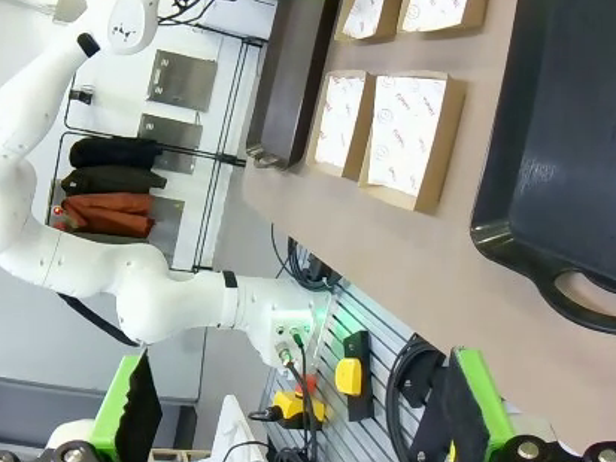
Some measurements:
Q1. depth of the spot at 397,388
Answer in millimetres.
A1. ~782 mm

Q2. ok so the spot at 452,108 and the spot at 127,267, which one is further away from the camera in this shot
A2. the spot at 127,267

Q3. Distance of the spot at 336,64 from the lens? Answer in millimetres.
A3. ~834 mm

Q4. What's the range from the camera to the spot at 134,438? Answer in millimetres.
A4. ~112 mm

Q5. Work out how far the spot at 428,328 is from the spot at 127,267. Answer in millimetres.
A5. ~636 mm

